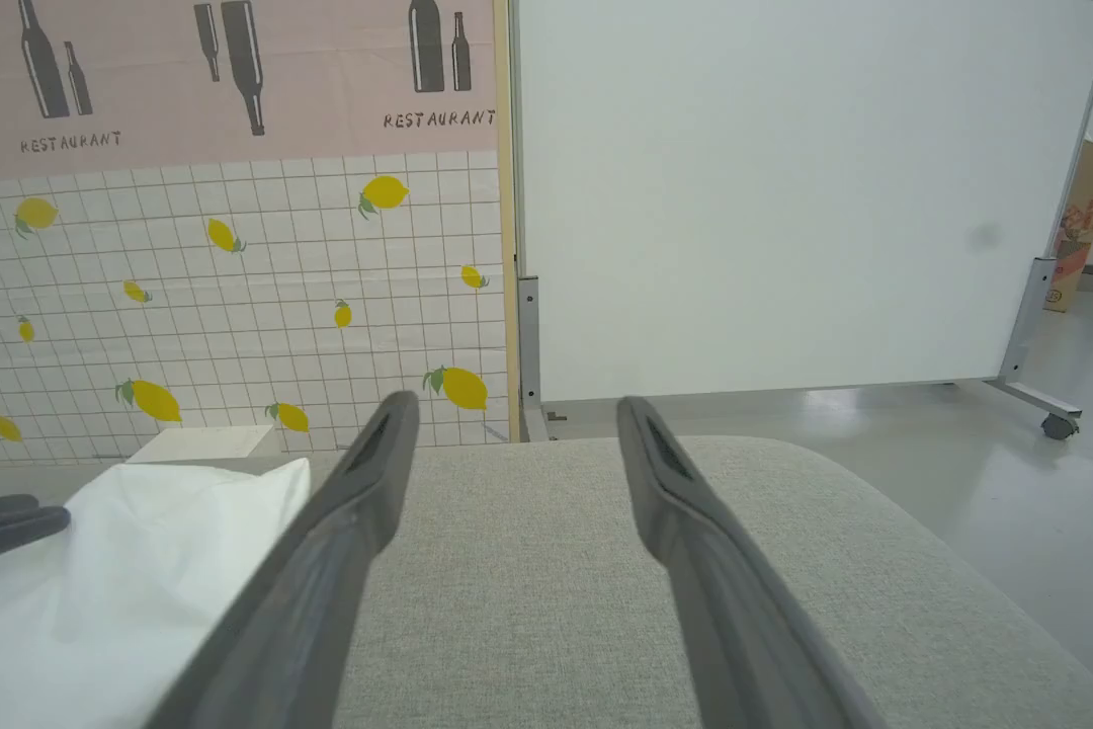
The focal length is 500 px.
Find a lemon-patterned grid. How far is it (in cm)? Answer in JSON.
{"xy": [178, 310], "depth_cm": 88.2}
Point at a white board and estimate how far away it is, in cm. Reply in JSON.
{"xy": [799, 153], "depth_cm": 94.1}
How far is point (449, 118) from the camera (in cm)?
77.0
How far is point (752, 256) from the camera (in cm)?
101.4
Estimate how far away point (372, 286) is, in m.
0.865
